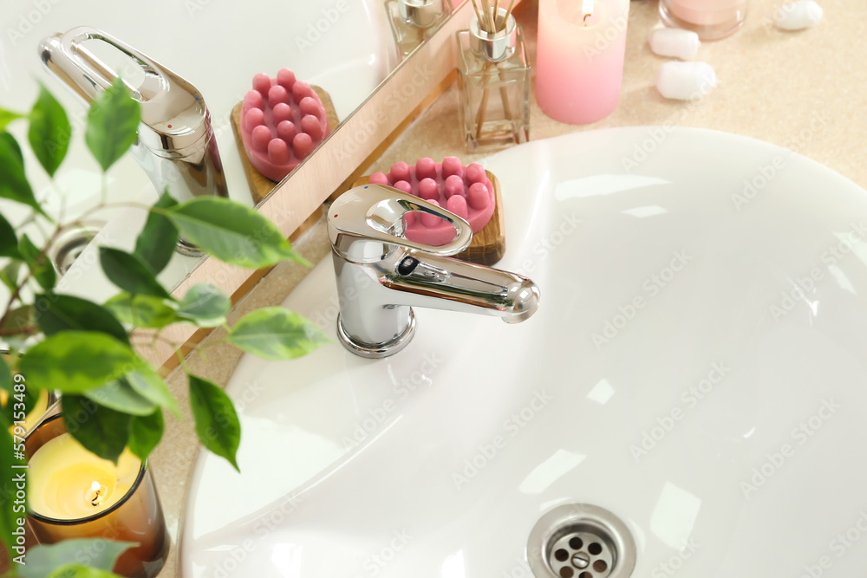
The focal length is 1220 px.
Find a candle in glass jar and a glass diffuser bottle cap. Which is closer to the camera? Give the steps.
Candle in glass jar: at (77, 480), depth ~ 71.9 cm
Glass diffuser bottle cap: at (494, 40), depth ~ 89.4 cm
Comparison: 71.9 < 89.4
Answer: candle in glass jar
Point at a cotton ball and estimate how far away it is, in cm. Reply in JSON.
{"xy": [685, 80], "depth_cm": 95.6}
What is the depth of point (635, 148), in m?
0.92
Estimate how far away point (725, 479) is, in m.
0.86
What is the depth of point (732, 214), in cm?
89.8
